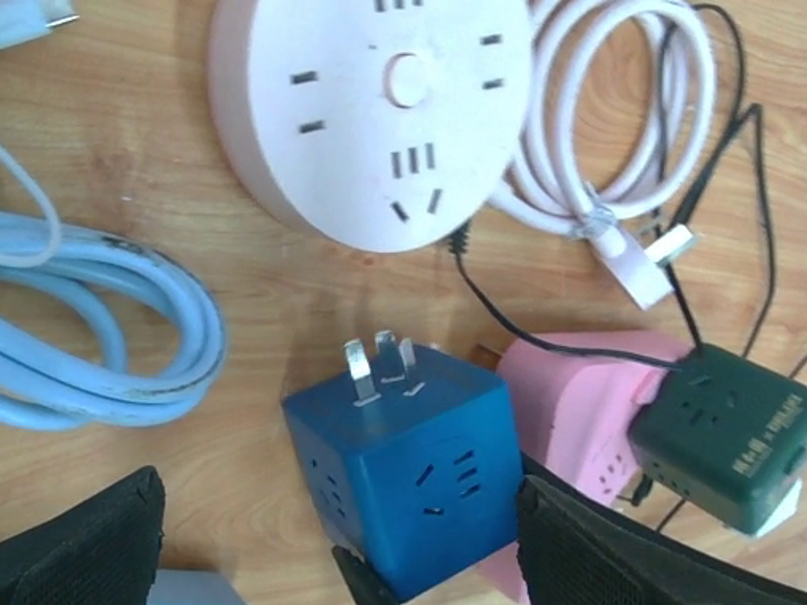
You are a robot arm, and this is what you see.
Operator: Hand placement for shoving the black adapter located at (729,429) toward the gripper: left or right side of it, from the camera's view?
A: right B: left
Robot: A
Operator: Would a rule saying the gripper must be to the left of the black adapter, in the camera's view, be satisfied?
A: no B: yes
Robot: B
